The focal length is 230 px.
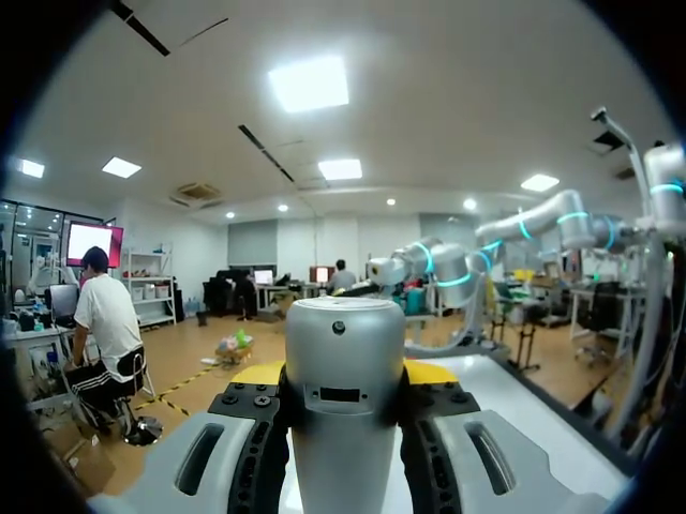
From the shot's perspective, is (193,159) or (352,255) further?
(352,255)

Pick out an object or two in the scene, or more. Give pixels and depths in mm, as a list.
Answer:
- silver cylinder (345, 407): 71 mm

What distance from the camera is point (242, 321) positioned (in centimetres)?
438.6

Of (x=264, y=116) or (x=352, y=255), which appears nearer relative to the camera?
(x=264, y=116)

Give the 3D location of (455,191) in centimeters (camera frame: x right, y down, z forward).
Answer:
(202.8, -141.8, 384.4)

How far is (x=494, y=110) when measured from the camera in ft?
5.019

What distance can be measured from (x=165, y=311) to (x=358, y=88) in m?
5.125

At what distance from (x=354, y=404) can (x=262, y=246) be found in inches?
224.53

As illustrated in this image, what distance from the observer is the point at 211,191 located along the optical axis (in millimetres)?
3480

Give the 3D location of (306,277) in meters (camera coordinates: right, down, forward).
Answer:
(-0.989, 0.294, 5.188)

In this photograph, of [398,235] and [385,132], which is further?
[398,235]

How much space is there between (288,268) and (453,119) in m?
4.529

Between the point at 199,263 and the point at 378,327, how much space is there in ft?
19.218

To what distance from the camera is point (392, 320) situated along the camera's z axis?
0.262ft

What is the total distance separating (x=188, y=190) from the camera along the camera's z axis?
10.484 ft

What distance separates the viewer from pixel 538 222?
0.556 m

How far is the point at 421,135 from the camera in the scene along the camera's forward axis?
2.270 metres

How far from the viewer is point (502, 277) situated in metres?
4.092
